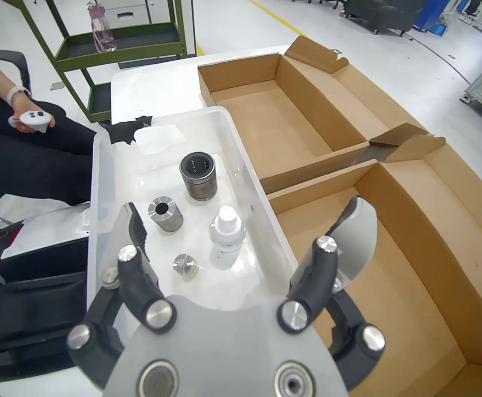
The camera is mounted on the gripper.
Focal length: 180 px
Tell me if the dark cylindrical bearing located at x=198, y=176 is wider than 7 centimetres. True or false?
False
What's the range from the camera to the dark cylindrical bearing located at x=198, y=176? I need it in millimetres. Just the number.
251
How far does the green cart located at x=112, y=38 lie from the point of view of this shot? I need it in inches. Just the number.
35
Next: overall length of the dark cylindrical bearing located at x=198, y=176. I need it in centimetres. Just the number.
8
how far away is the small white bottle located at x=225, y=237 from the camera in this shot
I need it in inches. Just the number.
7
